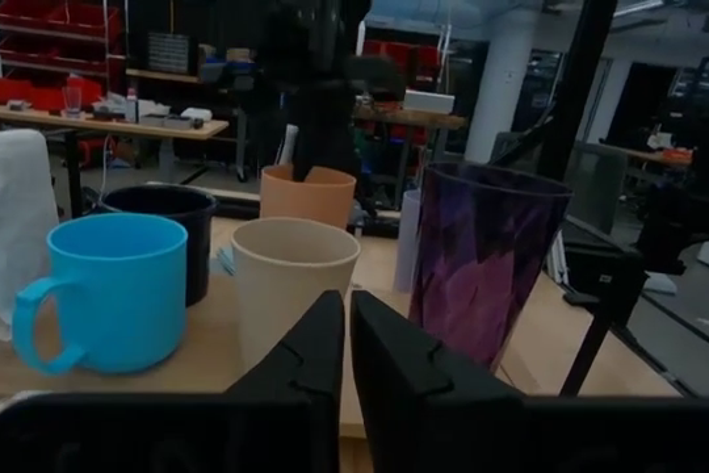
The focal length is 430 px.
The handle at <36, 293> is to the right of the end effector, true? no
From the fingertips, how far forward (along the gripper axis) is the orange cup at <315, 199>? The orange cup at <315, 199>: 22.7 centimetres.
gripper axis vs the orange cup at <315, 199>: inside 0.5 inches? no
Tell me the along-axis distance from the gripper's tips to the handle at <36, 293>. Around 11.0 centimetres to go.
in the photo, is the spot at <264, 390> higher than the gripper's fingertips No.
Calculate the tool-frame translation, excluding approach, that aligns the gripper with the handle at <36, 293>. It's 16.3 centimetres left and 5.1 centimetres down in the gripper's frame.
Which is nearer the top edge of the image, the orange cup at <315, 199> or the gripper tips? The orange cup at <315, 199> is closer to the top edge than the gripper tips.
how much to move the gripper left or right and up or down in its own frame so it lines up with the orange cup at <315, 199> It's 0.9 centimetres left and 2.8 centimetres down.
